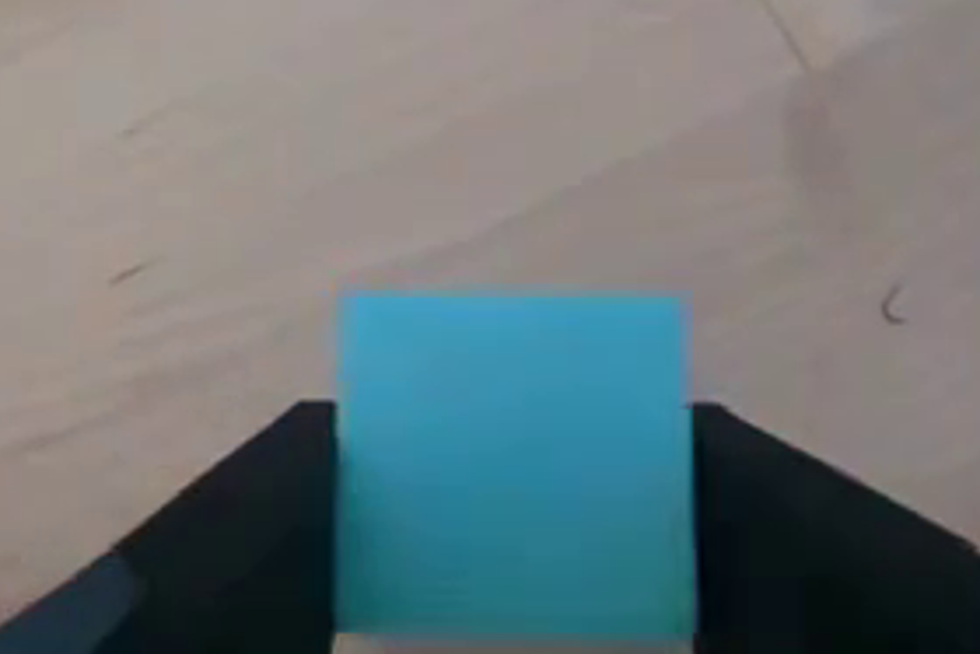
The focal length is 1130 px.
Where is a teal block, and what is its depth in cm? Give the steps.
Position in the image: (509, 393)
Endpoints: (516, 299), (516, 638)
Size in pixels = 638 − 299 = 339 px
Actual size ≈ 2.8 cm
Distance = focal length × actual size / size in pixels = 1130 × 2.8 / 339 = 9.3 cm
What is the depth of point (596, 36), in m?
0.13
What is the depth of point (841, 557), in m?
0.07
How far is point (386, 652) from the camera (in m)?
0.12
